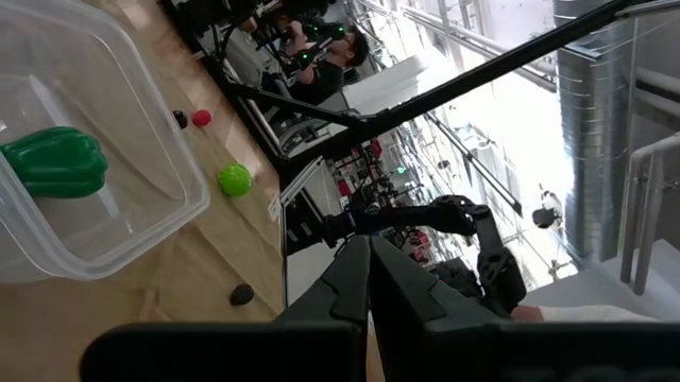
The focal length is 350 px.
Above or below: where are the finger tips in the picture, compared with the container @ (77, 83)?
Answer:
below
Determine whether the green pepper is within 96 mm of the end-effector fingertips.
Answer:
no
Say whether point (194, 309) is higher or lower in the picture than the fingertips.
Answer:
lower
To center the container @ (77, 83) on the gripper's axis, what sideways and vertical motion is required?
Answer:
239 mm left, 45 mm up
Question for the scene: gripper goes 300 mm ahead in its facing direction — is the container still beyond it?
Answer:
no
